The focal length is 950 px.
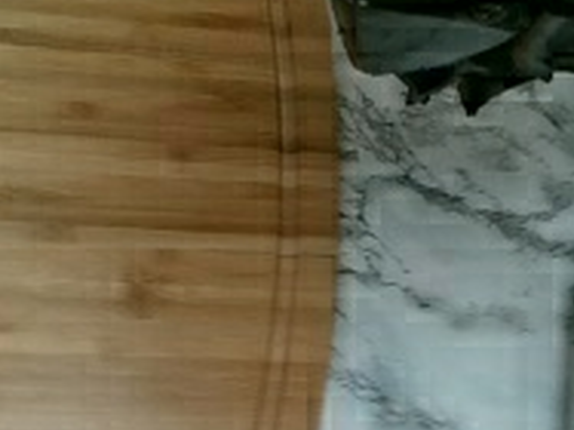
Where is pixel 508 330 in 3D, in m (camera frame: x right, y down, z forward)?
(0.096, 0.050, 0.410)

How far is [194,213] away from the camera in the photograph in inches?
15.00

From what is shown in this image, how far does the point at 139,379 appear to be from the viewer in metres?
0.362

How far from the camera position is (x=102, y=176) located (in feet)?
1.242

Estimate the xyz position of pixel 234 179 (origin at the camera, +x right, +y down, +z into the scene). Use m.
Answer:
(-0.021, -0.014, 0.387)

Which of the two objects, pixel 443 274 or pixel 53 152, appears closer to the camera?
pixel 53 152

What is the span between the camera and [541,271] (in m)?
0.419

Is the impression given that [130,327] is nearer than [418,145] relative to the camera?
Yes

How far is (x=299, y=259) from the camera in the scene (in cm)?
38.4

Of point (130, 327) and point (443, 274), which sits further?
point (443, 274)

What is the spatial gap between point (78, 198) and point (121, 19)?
77 millimetres

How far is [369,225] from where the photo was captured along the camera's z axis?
1.347ft

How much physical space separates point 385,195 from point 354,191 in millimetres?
14

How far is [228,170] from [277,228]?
3.1 centimetres

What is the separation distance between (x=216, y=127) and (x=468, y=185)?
4.58 inches

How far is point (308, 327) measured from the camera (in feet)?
1.239

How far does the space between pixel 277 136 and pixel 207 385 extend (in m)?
0.106

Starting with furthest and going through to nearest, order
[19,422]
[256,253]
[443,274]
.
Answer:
1. [443,274]
2. [256,253]
3. [19,422]

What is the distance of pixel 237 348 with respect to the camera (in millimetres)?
371

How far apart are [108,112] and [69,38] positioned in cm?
3.5

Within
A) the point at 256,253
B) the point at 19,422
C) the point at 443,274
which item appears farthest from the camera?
the point at 443,274

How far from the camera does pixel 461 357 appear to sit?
0.404 m

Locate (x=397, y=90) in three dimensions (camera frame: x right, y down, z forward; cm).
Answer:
(4.9, -5.5, 42.6)
